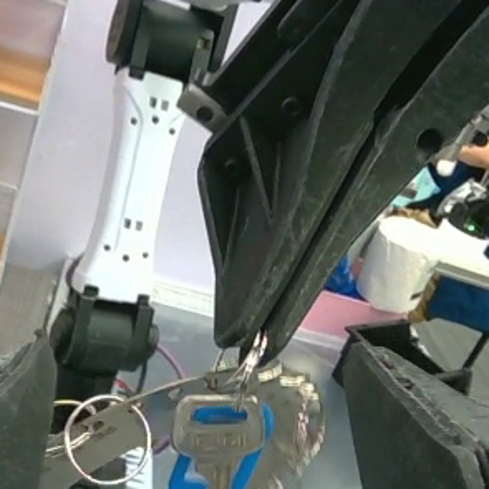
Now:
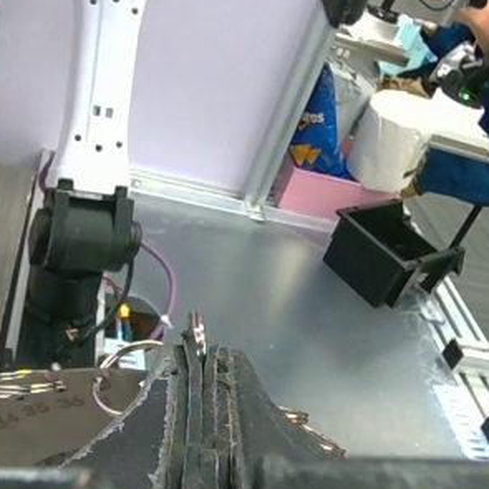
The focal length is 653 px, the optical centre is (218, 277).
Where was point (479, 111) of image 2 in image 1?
[485, 242]
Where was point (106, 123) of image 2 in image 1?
[135, 235]
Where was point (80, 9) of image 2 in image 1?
[120, 127]
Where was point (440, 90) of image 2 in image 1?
[446, 220]
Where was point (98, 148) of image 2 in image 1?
[125, 258]
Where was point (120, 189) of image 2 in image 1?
[142, 298]
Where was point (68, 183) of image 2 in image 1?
[94, 290]
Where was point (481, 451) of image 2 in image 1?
out of view
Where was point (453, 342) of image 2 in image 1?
hidden
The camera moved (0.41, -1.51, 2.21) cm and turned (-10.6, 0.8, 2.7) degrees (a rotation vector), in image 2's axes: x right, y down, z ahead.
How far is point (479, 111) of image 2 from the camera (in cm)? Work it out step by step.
Match in image 1: (485, 242)
Lens distortion: small
With the camera's turn undone = (485, 242) rotated by (10.6, -0.8, -2.7) degrees = (477, 106)
Shift in y = 106 - 111 = -5 px, too small to triangulate
Depth by eye ≈ 140.1 cm
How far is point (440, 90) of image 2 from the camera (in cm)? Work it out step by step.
Match in image 1: (446, 220)
Lens distortion: small
With the camera's turn undone = (446, 220) rotated by (10.6, -0.8, -2.7) degrees = (438, 84)
Shift in y = 84 - 90 = -6 px, too small to triangulate
Depth by eye ≈ 141.6 cm
